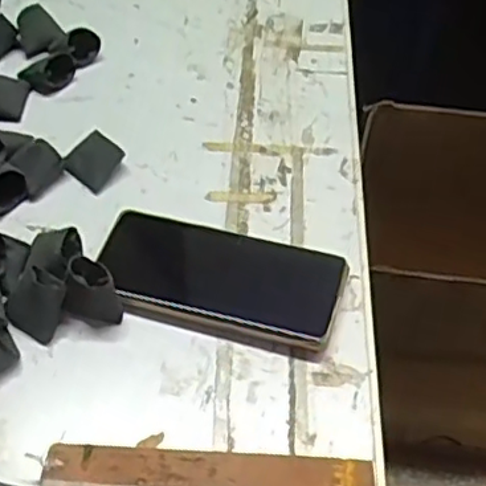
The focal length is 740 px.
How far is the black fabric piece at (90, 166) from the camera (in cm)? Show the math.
Opposite edges: (110, 140), (77, 180)
Physical size across the view ~ 3.9 cm
Size in pixels = sqrt((110 - 77)**2 + (180 - 140)**2) = 52 px
Depth = focal length * physical size / size in pixels = 740 * 3.9 / 52 = 55.5 cm
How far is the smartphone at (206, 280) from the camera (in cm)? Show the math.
Opposite edges: (99, 253), (336, 307)
Physical size across the view ~ 16.0 cm
Size in pixels = sqrt((336 - 99)**2 + (307 - 253)**2) = 243 px
Depth = focal length * physical size / size in pixels = 740 * 16.0 / 243 = 48.7 cm
